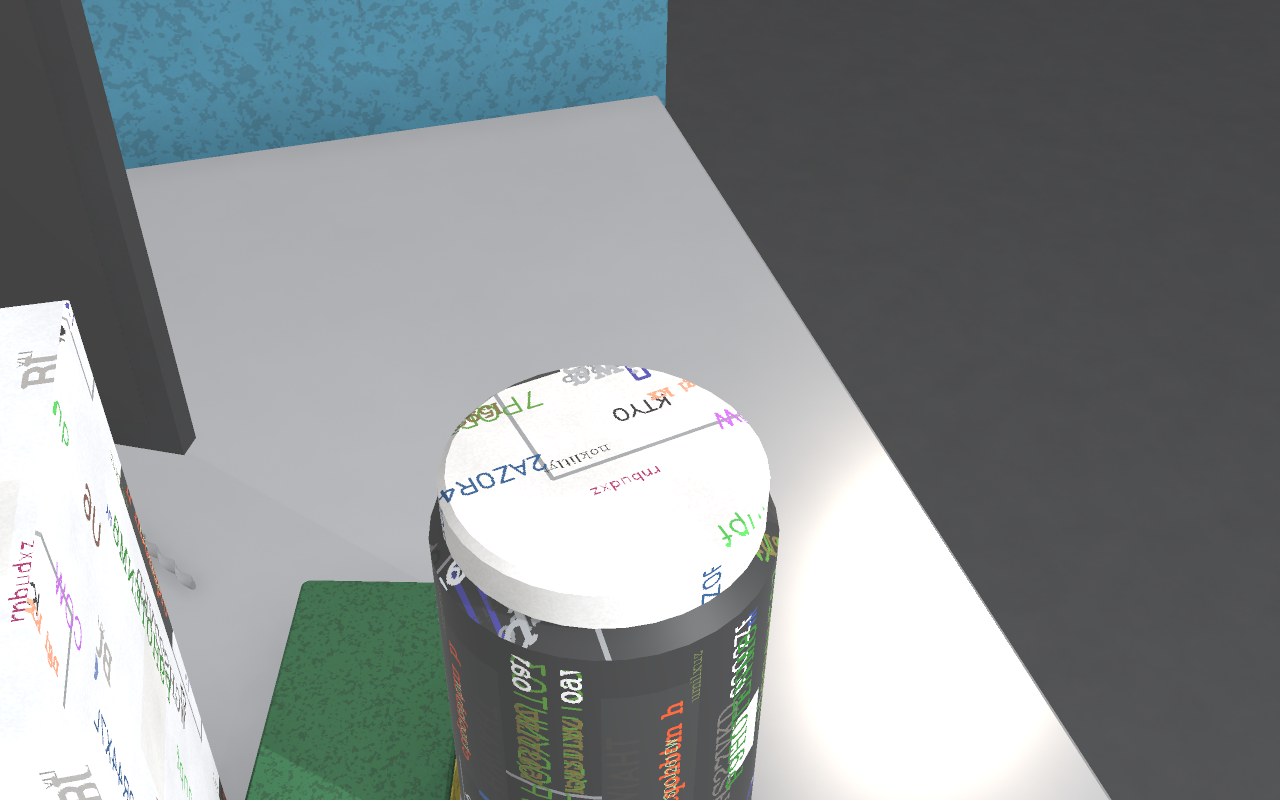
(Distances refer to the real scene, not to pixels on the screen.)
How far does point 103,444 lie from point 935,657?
11.50 inches

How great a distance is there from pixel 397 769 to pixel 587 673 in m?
0.126

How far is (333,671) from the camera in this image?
451 millimetres

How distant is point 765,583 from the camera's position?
339 mm

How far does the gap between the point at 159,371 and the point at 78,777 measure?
6.19 inches

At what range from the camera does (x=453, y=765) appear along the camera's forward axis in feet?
1.400

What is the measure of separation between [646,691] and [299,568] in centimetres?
22.9

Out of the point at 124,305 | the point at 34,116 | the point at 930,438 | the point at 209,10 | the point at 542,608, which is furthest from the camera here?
the point at 930,438

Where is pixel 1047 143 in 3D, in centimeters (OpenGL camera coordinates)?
(74.1, 46.6, -255.7)

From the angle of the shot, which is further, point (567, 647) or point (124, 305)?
point (124, 305)

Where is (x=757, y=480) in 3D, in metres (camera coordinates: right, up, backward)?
(0.028, -0.019, -0.337)

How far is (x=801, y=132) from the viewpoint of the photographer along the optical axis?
257.9cm

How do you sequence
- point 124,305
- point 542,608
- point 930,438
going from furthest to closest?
1. point 930,438
2. point 124,305
3. point 542,608

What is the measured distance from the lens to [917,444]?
6.348ft

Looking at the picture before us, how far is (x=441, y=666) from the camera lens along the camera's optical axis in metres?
0.453

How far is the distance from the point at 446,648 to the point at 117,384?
0.433 ft

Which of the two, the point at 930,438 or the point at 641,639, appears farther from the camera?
the point at 930,438

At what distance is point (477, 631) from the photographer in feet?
1.084

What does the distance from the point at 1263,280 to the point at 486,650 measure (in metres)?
2.180

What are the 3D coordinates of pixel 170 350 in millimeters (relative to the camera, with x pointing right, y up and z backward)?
(-135, 14, -404)

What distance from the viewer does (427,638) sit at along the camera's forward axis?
0.461 metres

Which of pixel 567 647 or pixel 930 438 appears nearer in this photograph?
pixel 567 647

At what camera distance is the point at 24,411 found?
0.924 ft
